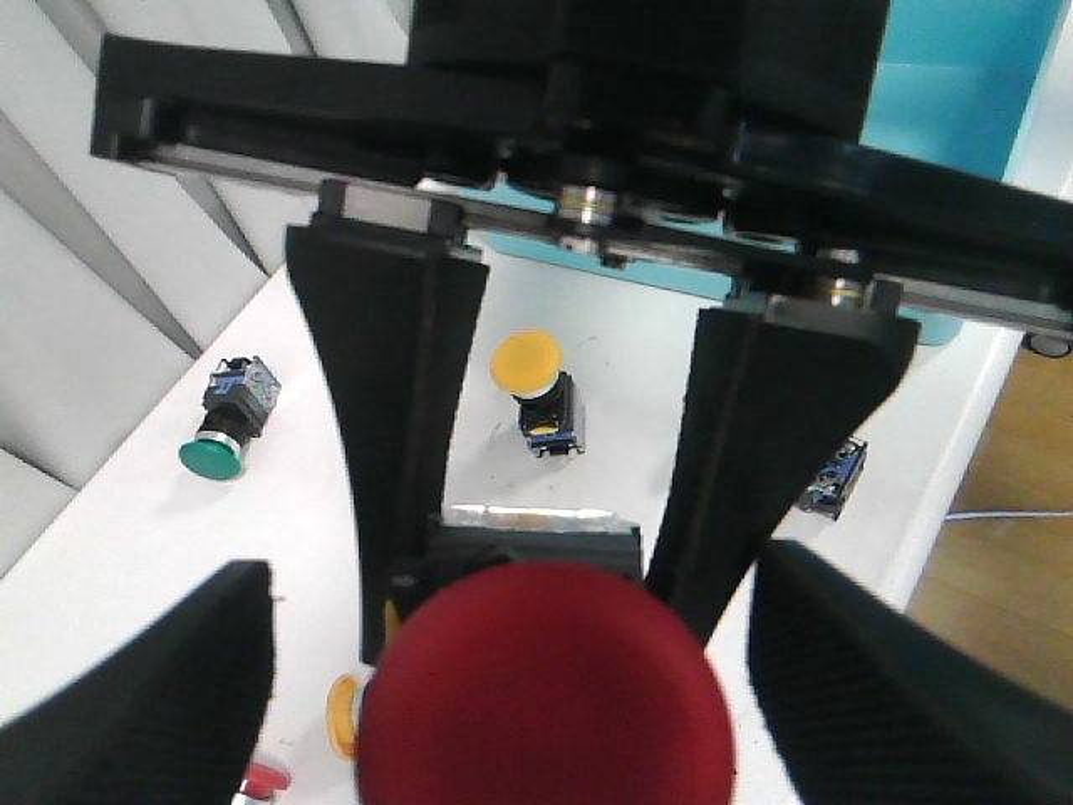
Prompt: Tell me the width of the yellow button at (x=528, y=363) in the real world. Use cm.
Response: 4 cm

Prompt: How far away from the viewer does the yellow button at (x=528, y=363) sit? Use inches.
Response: 16 in

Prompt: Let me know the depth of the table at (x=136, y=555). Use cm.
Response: 50 cm

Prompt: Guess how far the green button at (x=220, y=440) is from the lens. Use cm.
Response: 49 cm

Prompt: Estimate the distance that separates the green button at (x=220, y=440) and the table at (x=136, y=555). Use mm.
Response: 90 mm

